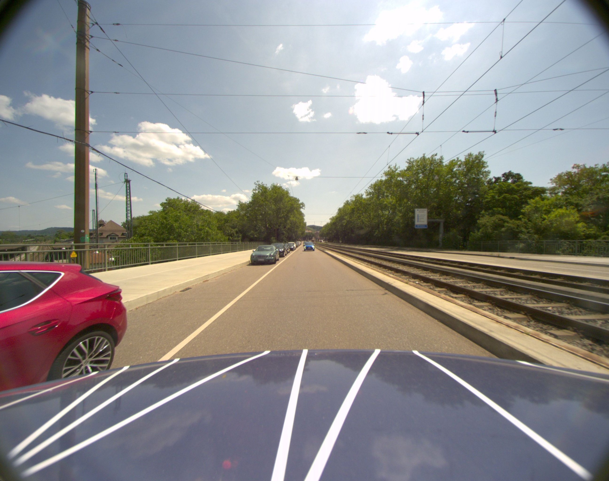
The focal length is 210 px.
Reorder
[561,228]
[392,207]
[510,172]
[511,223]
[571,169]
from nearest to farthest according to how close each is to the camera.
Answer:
[561,228], [511,223], [571,169], [510,172], [392,207]

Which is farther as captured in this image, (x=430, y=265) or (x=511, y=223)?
(x=511, y=223)

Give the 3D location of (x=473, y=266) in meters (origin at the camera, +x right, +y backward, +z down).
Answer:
(8.36, -10.68, 1.19)

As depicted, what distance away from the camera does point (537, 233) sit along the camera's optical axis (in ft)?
66.9

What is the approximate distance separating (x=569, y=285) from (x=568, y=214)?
19985 mm

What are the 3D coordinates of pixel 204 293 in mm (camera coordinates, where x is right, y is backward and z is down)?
(-3467, -7309, 1719)

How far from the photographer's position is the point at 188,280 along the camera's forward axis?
845cm

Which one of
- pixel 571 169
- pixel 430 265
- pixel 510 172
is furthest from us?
pixel 510 172

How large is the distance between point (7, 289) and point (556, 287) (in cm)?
1025

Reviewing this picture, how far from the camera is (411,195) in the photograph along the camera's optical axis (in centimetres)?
3634

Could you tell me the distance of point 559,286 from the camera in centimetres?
658

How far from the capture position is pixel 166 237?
21665 millimetres

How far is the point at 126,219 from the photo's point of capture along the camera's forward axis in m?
30.7

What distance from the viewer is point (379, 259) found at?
15.3 metres

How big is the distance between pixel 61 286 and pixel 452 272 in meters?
10.6

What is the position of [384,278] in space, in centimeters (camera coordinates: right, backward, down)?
(294, -794, 132)

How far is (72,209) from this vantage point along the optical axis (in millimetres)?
8643

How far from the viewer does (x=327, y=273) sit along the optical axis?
1045cm

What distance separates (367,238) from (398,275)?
69.7 metres

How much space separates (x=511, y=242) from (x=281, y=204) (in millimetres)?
43212

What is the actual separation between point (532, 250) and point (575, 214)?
4026 mm

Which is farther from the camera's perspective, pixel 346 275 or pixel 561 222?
pixel 561 222

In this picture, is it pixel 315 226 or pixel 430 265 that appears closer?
pixel 430 265
